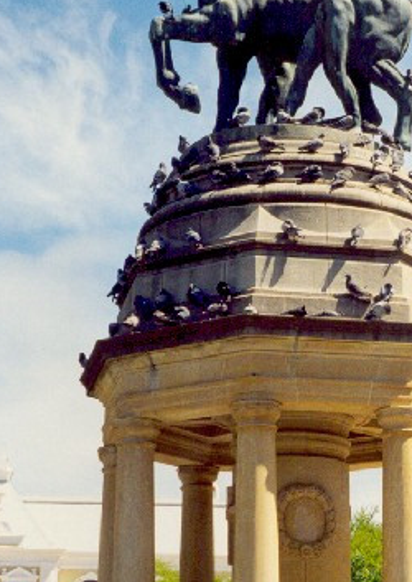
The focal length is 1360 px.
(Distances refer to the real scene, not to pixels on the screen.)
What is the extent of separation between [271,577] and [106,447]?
394 centimetres

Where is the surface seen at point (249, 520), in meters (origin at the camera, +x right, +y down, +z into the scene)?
(0.54, 2.84, 16.72)

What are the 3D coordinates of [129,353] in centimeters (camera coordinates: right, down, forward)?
(-103, 84, 1838)

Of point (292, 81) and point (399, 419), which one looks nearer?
point (399, 419)

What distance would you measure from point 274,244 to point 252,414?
249 cm

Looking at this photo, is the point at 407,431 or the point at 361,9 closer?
the point at 407,431

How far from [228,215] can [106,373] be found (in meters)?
2.81

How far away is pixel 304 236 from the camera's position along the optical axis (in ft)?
60.4

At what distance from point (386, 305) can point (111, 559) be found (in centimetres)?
524

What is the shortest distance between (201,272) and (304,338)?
2.04 metres

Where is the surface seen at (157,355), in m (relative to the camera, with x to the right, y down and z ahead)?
(-0.64, 0.85, 18.02)

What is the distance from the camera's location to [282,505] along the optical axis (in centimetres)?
1889

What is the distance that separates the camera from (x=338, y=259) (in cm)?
1826

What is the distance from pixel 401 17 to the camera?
21156 millimetres

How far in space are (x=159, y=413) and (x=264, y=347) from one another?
74.2 inches

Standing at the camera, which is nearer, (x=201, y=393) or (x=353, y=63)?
(x=201, y=393)

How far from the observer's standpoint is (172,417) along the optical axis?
1820cm

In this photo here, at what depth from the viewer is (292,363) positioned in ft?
56.7

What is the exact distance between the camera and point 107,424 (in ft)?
63.9

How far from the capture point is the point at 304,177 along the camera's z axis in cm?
1903

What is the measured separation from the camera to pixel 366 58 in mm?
20912
